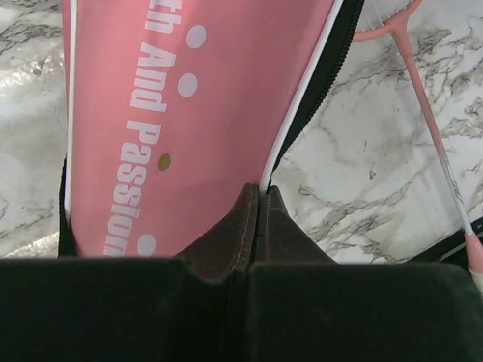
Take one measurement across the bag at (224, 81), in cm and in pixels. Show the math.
Real size ≈ 11.5 cm
Edge pixels: (68, 80), (332, 83)
Size in pixels = √((332 − 68)² + (83 − 80)²) = 264 px
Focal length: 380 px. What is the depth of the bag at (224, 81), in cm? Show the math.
Depth = focal length × real size ÷ size in pixels = 380 × 11.5 ÷ 264 = 16.6 cm
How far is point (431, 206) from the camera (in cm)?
38.7
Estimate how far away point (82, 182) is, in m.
0.18
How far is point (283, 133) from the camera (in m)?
0.14
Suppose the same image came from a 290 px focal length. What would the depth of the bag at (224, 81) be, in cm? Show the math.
Depth = focal length × real size ÷ size in pixels = 290 × 11.5 ÷ 264 = 12.6 cm
